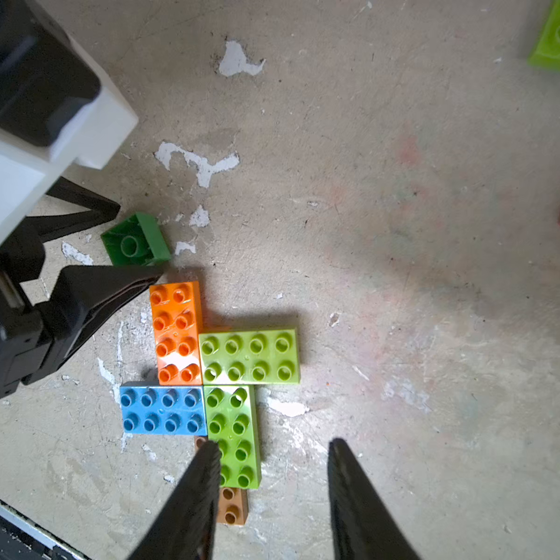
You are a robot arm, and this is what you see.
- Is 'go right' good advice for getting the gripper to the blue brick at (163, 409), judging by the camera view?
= no
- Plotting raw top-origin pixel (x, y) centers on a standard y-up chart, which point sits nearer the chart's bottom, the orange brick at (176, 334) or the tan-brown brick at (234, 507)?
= the orange brick
